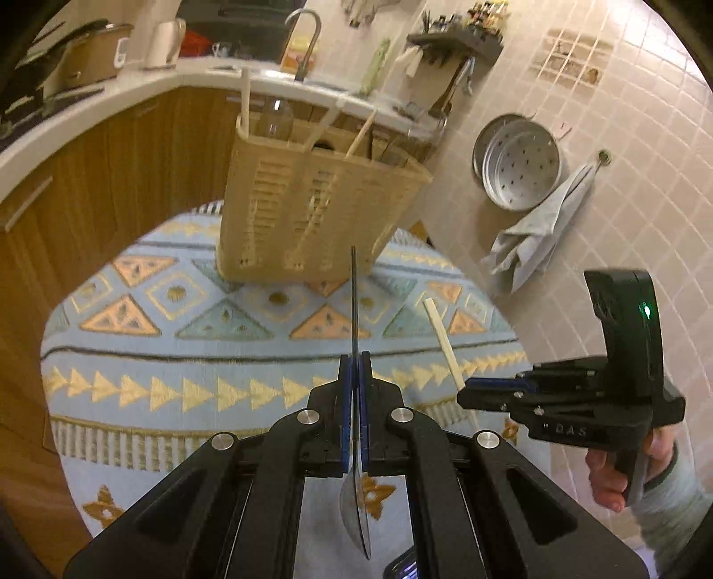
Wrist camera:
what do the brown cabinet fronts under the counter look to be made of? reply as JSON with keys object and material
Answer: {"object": "cabinet fronts", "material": "wood or wood-look laminate"}
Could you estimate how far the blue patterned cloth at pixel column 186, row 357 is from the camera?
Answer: 18.7 cm
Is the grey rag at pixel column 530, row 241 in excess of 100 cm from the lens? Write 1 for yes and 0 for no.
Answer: 0
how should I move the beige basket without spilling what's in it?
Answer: Lift it upright with support on both sides, and keep it level so the things inside don't tip out.
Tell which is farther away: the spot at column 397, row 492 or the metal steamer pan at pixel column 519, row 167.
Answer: the metal steamer pan at pixel column 519, row 167
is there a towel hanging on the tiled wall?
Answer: Yes, a grey one hangs from a hook on the right.
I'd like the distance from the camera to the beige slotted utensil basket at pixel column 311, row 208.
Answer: 22.3 cm
